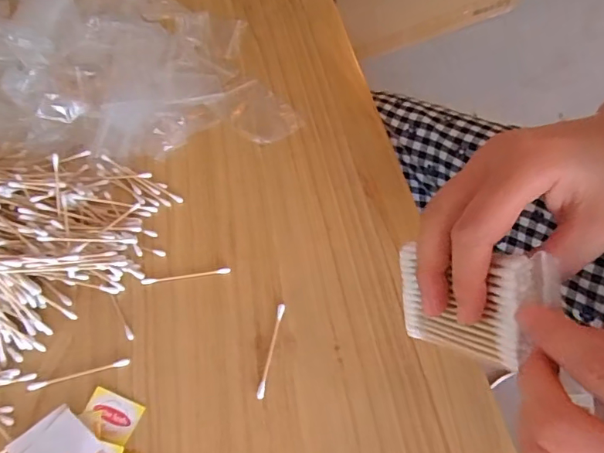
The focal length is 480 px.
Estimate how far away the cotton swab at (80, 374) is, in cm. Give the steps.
Opposite edges: (27, 388), (130, 361)
Actual size ≈ 7.8 cm
Apparent size = √((130 - 27)² + (388 - 361)²) = 106 px
Depth = focal length × actual size / apparent size = 480 × 7.8 / 106 = 35.3 cm
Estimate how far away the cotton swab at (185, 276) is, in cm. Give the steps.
Opposite edges: (140, 282), (231, 270)
Actual size ≈ 7.5 cm
Apparent size = √((231 - 140)² + (282 - 270)²) = 92 px
Depth = focal length × actual size / apparent size = 480 × 7.5 / 92 = 39.1 cm
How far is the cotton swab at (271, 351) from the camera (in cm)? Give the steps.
Opposite edges: (282, 303), (259, 399)
Actual size ≈ 7.4 cm
Apparent size = √((282 - 259)² + (399 - 303)²) = 99 px
Depth = focal length × actual size / apparent size = 480 × 7.4 / 99 = 35.9 cm
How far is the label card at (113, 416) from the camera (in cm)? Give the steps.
Opposite edges: (86, 403), (135, 428)
Actual size ≈ 3.8 cm
Apparent size = √((135 - 86)² + (428 - 403)²) = 55 px
Depth = focal length × actual size / apparent size = 480 × 3.8 / 55 = 33.2 cm
